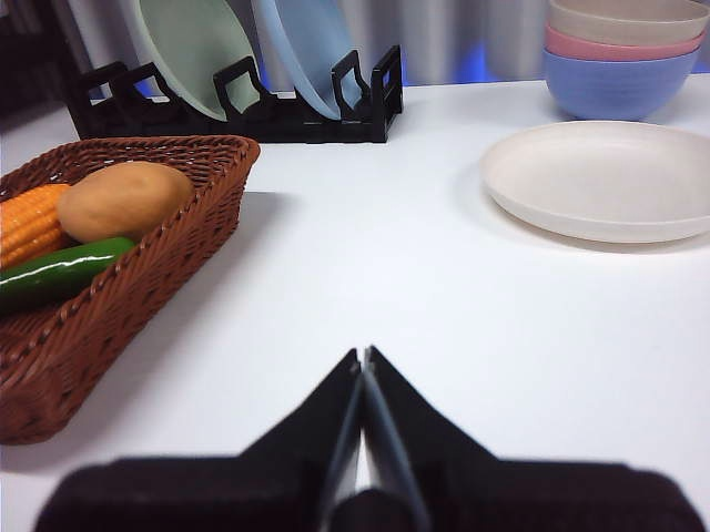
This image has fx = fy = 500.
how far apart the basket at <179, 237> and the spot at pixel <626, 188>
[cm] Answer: 34.0 cm
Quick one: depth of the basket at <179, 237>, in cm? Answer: 30.3 cm
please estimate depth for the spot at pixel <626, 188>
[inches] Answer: 15.9 in
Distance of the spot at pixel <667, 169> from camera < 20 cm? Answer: Nope
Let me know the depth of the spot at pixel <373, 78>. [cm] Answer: 53.2 cm
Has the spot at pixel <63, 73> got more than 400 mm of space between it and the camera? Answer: Yep
